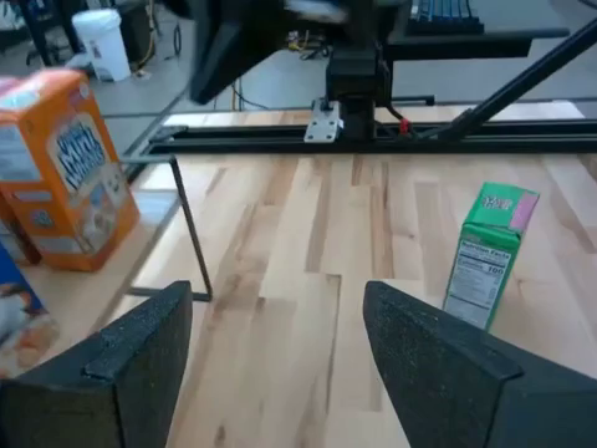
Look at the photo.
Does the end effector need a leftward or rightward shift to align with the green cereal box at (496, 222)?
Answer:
right
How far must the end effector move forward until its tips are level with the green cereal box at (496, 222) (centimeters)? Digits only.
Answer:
19.7
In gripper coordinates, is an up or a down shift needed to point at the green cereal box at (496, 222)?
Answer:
down
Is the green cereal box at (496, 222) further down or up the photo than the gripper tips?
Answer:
up
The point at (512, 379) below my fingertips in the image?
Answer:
yes
